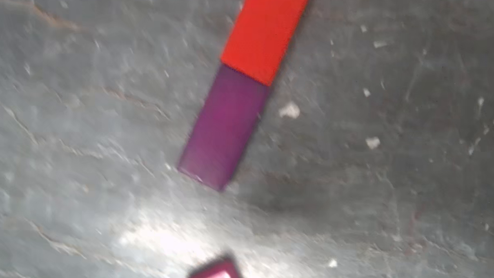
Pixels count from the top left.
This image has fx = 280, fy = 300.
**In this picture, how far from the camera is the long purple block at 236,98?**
~14.9 centimeters.

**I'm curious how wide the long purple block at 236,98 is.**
~3.0 centimeters.

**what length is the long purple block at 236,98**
~5.9 centimeters.

